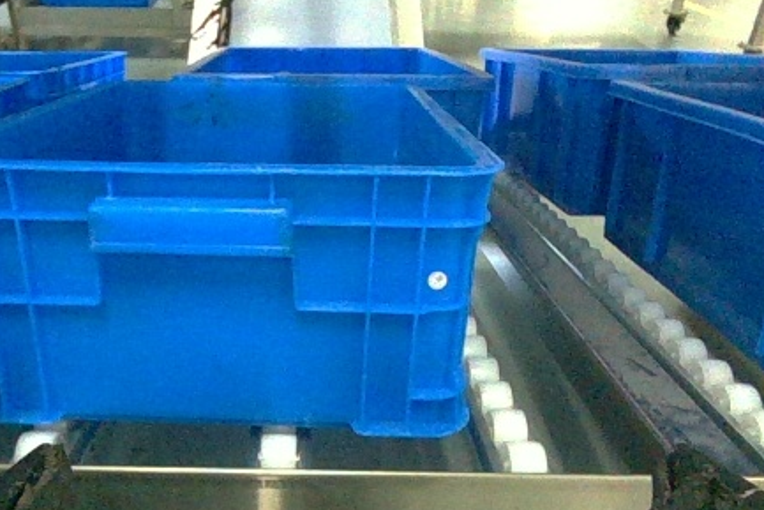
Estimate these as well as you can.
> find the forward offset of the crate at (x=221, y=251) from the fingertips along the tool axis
~249 millimeters
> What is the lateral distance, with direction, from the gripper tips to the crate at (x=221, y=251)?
left 48 millimeters
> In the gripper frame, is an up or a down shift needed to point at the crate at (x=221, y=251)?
down
